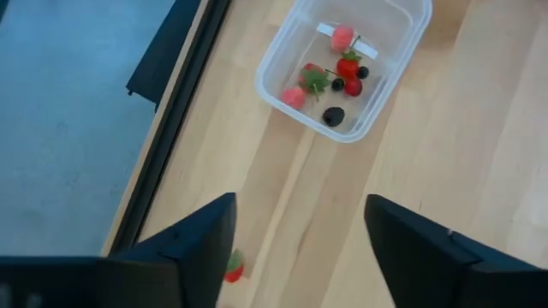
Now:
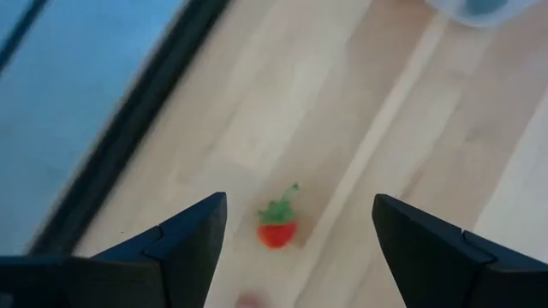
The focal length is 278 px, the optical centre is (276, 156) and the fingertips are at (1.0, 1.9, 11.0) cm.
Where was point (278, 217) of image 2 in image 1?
[231, 267]
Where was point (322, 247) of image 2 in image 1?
[260, 277]
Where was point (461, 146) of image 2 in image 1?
[330, 205]
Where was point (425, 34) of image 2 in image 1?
[302, 140]
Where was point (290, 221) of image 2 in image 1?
[239, 266]
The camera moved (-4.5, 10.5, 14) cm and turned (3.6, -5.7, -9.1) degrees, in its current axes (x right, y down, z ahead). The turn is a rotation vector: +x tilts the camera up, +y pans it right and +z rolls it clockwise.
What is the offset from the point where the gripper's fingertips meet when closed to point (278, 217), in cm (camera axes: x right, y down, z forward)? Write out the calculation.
Same point in image 1: (231, 267)
Lens distortion: small
Corrected for the turn = (231, 267) rotated by (-3.6, 5.7, 9.1) degrees = (240, 279)
Disparity in y = 279 - 217 = 62 px
Pixels from centre = 279 - 156 = 123 px
Depth = (focal length · move down - pixels from centre · move ahead) / disparity = (278 · 10.5 - 123 · 14) / 62 = (2919 - 1722) / 62 = 1197 / 62 = 19.3 cm
Right of the camera = (x - centre x) · depth / focal length = (278 - 276) · 19.3 / 278 = 0.1 cm
Down from the camera = (y - centre y) · depth / focal length = (217 - 156) · 19.3 / 278 = 4.2 cm
Offset = (right, down, depth) - fingertips = (0.1, 4.2, 19.3) - (1.0, 1.9, 11.0) = (-0.9, 2.3, 8.3) cm
Would closing now pinch that exact spot? no
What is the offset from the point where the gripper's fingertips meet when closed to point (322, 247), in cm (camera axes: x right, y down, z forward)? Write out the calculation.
Same point in image 1: (260, 277)
Lens distortion: small
Corrected for the turn = (260, 277) rotated by (-3.6, 5.7, 9.1) degrees = (267, 296)
Disparity in x = 267 - 322 = -55 px
Pixels from centre = 267 - 276 = -9 px
Depth = (focal length · move right - pixels from centre · move ahead) / disparity = (278 · (-4.5) - (-9) · 14) / (-55) = (-1251 - (-126)) / (-55) = -1125 / (-55) = 20.5 cm
Right of the camera = (x - centre x) · depth / focal length = (322 - 276) · 20.5 / 278 = 3.4 cm
Down from the camera = (y - centre y) · depth / focal length = (247 - 156) · 20.5 / 278 = 6.7 cm
Offset = (right, down, depth) - fingertips = (3.4, 6.7, 20.5) - (1.0, 1.9, 11.0) = (2.4, 4.8, 9.5) cm
Would closing now pinch that exact spot? no
